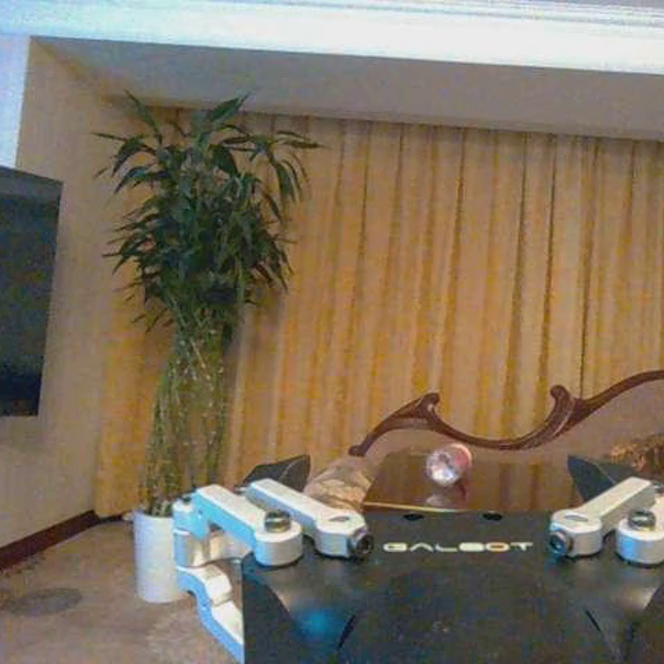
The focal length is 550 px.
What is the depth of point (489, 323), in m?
2.947
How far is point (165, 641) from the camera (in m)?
1.876
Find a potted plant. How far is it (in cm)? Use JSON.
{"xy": [204, 241], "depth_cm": 222.4}
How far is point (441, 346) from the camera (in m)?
2.938
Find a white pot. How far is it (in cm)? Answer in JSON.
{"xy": [154, 531], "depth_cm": 214.0}
